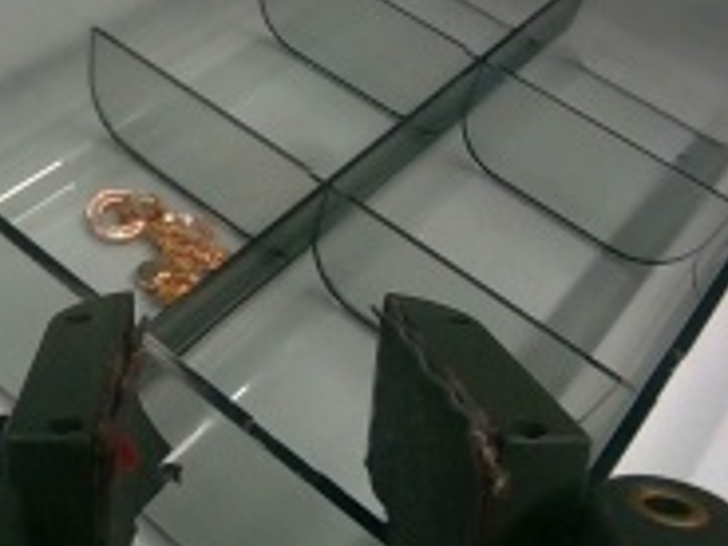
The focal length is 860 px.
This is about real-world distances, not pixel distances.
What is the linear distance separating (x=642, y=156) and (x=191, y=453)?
121 millimetres

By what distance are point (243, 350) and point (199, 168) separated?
0.040 metres

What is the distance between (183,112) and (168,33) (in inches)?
1.56

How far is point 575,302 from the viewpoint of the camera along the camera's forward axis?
19.3cm

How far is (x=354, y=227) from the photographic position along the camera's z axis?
0.525ft

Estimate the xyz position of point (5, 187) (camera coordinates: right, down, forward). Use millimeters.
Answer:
(-73, -18, 168)

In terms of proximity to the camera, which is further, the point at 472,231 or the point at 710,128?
the point at 710,128

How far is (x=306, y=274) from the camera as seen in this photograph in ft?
0.571

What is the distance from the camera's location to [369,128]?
21.3 cm

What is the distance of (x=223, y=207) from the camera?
17.8 cm

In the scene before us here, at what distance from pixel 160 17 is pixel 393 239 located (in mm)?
79

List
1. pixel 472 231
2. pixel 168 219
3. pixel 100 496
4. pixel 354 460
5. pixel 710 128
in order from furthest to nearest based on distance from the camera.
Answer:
pixel 710 128 > pixel 472 231 > pixel 168 219 > pixel 354 460 > pixel 100 496

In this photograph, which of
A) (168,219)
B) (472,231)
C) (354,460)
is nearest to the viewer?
(354,460)

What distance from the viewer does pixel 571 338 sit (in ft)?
0.611

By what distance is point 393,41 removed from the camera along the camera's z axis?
0.209 metres

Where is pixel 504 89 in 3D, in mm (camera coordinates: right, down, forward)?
(28, -39, 196)

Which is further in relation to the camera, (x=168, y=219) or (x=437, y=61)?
(x=437, y=61)

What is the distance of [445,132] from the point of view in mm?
205

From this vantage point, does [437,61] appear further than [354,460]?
Yes

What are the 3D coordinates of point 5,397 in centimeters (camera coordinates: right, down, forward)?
(-6.1, 2.1, 13.8)

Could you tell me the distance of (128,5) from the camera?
0.177 m

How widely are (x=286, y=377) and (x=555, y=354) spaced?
0.046 m

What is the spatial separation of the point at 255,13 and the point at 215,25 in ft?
0.040
